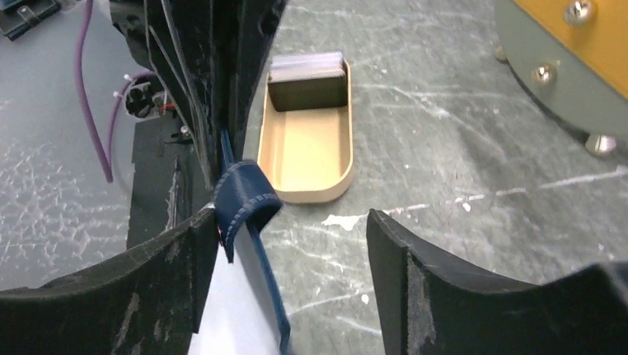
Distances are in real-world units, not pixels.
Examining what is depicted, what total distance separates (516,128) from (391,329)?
374 millimetres

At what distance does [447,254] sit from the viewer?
9.6 cm

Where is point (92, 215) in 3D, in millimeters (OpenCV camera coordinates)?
(-272, 47, 431)

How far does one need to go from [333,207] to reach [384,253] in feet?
0.92

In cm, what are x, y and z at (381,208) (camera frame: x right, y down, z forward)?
(7.3, 3.4, 38.8)

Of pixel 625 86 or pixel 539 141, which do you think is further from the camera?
pixel 539 141

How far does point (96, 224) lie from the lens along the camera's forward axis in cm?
42.5

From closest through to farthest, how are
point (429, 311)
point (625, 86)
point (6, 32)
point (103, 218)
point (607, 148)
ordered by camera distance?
point (429, 311)
point (625, 86)
point (607, 148)
point (103, 218)
point (6, 32)

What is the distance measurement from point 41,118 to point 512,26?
64.0 centimetres

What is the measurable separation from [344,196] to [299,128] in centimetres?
10.7

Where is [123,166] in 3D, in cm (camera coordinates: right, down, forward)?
(-24.7, -1.4, 45.6)

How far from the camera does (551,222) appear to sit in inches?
14.01

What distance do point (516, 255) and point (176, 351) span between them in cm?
34.0

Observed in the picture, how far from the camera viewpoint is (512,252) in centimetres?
34.9

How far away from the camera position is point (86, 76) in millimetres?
544

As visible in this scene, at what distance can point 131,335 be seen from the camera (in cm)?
7.6

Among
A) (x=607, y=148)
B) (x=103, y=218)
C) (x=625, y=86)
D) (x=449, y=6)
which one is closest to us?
(x=625, y=86)

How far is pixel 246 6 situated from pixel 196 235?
0.09m

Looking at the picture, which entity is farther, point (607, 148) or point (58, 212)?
point (58, 212)

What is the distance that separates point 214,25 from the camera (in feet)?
0.44

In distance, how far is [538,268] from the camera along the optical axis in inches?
13.39

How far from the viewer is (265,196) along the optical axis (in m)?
0.14

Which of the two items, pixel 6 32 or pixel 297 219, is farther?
pixel 6 32
